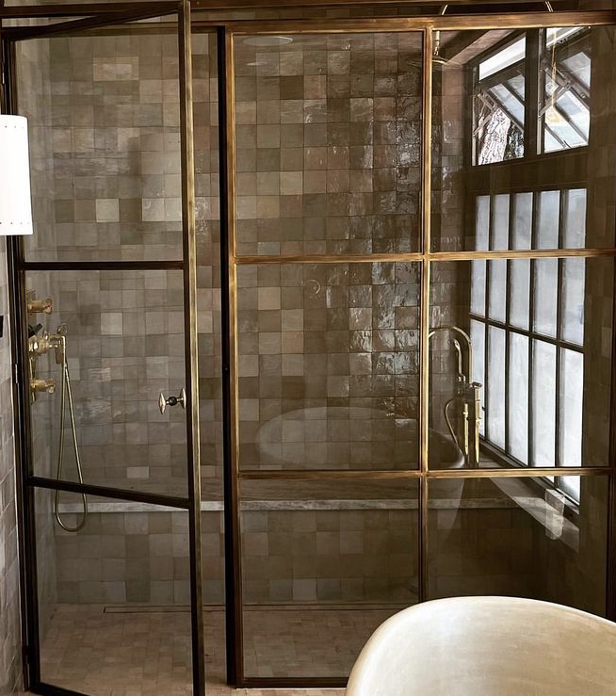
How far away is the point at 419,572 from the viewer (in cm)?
293

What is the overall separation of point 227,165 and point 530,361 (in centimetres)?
119

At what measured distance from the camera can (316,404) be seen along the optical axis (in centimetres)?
287

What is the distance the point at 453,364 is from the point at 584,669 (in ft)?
3.66

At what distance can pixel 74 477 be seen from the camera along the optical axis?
280 centimetres

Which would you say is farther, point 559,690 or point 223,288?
point 223,288

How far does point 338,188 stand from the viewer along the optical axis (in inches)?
110

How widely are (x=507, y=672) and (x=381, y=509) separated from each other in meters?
0.92

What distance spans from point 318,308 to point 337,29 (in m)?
0.90

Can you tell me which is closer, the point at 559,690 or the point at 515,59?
the point at 559,690

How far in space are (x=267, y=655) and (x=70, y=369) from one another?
1.21 m

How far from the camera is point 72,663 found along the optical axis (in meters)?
2.90

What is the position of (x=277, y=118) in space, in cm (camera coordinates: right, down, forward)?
(-10, -75, 276)

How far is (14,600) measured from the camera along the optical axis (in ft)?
9.27

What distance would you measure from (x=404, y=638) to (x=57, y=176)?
1.73 m

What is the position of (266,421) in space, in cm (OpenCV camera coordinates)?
(-14, 25, 289)

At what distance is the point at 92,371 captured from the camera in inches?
108

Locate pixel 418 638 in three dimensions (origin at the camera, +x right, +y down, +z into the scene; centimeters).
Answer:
(26, 69, 202)

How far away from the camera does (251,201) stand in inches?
110

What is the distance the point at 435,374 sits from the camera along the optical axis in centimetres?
285

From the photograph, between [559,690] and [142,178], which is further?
[142,178]
